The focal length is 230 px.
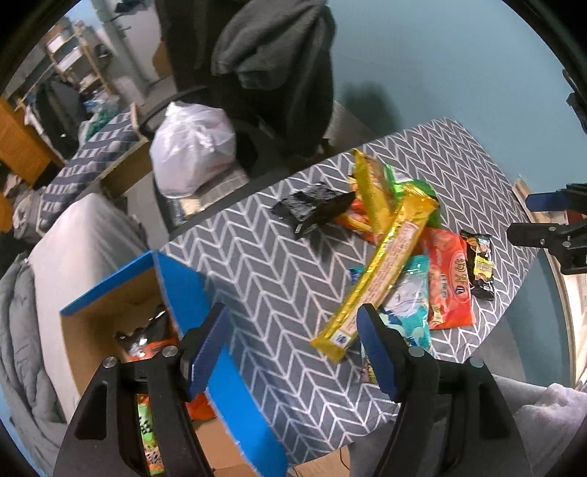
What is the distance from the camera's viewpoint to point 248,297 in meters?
0.288

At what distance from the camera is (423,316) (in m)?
0.202

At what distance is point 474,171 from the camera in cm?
33.2

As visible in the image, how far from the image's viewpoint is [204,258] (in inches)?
12.15

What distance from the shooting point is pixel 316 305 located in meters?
0.280

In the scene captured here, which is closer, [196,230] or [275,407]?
[275,407]

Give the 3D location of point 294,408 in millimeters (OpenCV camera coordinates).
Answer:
(3, 208, 237)

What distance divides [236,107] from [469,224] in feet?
2.493

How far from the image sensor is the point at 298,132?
0.416 m

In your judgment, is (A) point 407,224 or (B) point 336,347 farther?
(B) point 336,347

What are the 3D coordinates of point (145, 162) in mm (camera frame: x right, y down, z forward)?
(-967, -557, 1178)

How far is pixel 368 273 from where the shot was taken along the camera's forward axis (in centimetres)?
22.1

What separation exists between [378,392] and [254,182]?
0.409m

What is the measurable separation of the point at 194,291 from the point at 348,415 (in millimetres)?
256

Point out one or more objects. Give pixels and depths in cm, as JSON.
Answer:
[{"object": "grey herringbone tabletop", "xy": [264, 264], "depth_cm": 30.1}, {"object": "white plastic bag", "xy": [191, 154], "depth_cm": 48.0}, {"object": "blue-rimmed cardboard box", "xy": [183, 286], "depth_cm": 23.1}, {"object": "teal packet", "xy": [411, 301], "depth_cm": 21.3}, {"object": "long gold wrapper", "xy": [374, 272], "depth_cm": 21.7}]

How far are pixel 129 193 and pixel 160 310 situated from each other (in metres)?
1.454

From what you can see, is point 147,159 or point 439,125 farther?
point 147,159

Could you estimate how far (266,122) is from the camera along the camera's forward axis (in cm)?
60.1
